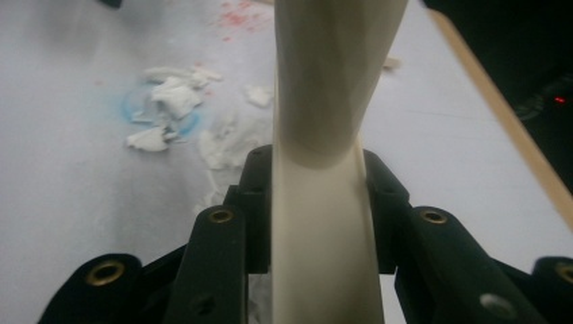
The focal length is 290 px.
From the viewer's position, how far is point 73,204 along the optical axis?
0.148 m

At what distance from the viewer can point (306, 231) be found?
7.8 cm

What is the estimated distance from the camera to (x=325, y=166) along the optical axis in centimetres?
9.0

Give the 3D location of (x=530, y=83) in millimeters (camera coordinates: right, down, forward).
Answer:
(1153, -372, 1375)

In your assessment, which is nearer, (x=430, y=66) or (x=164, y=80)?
(x=164, y=80)

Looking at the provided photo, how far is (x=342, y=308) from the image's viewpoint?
69 mm

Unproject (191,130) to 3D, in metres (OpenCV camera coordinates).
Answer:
(-0.063, -0.021, 0.196)

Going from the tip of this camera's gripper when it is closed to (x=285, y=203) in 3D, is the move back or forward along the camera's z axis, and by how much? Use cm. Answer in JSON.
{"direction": "back", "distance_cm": 3.0}

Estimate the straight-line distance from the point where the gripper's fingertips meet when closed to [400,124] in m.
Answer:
0.205

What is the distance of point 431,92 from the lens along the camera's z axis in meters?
0.340

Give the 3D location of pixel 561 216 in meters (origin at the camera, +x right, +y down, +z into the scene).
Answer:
(0.291, 0.058, 0.308)

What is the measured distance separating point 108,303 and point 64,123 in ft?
0.518

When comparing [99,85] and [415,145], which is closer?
[99,85]

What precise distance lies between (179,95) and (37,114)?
80mm

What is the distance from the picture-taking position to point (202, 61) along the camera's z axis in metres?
0.231

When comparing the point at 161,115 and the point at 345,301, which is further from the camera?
the point at 161,115

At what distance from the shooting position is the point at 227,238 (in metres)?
0.065

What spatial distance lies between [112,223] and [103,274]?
0.107 m

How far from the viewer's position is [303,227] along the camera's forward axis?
7.9 centimetres

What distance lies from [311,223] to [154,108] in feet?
0.514

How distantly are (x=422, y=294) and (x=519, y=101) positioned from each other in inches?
74.26

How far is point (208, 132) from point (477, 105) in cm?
34.0

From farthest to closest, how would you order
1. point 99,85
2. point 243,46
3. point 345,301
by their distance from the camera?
point 243,46 → point 99,85 → point 345,301

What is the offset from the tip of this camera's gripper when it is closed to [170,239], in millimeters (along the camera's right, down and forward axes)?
(-70, 35, 44)

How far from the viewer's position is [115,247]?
0.145 metres

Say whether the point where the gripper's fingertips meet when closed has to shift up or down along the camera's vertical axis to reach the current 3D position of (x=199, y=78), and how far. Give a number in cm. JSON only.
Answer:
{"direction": "up", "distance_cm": 6.9}

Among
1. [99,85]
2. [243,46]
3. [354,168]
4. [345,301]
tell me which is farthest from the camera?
[243,46]
